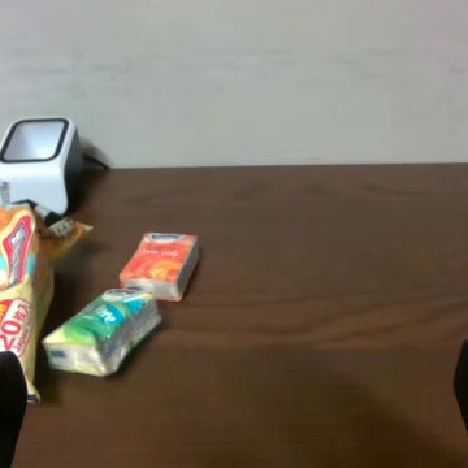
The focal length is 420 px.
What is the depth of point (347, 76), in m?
0.558
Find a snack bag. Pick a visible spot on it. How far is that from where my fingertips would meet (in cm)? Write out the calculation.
Where the fingertips would meet: pixel (230, 387), depth ≈ 9.5 cm
Snack bag: pixel (89, 345), depth ≈ 28.1 cm
Ahead = object depth - fingertip depth = 28.1 - 9.5 = 18.6 cm
Right of the fingertips ≈ -9.5 cm
Down from the fingertips ≈ 4.1 cm
Distance = sqrt(ahead^2 + right^2 + down^2) = sqrt(18.6^2 + (-9.5)^2 + 4.1^2) = 21.3 cm
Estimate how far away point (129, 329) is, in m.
0.301
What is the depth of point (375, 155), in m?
0.612
